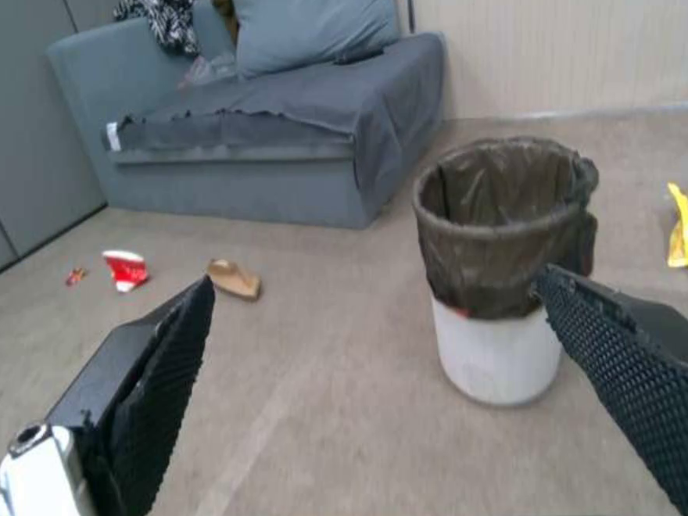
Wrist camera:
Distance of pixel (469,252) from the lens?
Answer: 0.51 m.
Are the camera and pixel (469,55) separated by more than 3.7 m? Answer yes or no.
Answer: No.
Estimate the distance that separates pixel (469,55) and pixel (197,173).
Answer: 1.09 m.
